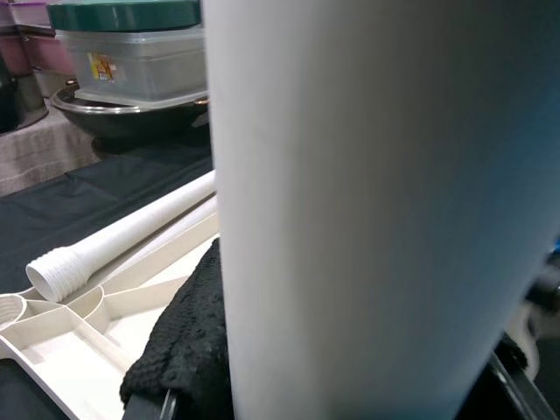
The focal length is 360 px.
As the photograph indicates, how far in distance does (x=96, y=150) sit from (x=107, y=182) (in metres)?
0.174

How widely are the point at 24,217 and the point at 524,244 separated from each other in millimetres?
597

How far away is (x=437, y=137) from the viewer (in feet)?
0.141

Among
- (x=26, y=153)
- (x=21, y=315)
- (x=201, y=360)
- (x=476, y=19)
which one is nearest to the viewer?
(x=476, y=19)

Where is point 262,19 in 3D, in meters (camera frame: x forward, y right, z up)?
(0.044, -0.003, 0.023)

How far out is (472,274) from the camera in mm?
51

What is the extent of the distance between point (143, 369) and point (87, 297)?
32.4 cm

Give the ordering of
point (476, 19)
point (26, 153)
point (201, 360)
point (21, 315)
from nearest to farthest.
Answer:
point (476, 19), point (201, 360), point (21, 315), point (26, 153)

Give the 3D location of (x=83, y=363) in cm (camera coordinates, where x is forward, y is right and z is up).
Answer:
(28.4, -16.7, -13.1)

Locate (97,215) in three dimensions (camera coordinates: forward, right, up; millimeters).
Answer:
(495, -268, -15)

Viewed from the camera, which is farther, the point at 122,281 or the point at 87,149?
the point at 87,149

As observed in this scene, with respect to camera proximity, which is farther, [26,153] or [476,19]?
[26,153]

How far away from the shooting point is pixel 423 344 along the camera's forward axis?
0.056m

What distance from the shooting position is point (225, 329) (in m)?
0.065

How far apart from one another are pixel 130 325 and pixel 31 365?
0.263 ft

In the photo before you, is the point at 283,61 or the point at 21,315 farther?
the point at 21,315

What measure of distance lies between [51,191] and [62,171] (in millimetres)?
271

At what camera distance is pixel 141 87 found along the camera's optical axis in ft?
2.246

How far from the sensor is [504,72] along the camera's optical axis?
4.0cm

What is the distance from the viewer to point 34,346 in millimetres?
298

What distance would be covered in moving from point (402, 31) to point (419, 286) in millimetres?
34

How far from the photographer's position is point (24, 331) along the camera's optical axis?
0.303 meters

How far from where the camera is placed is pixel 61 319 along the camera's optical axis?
12.41 inches
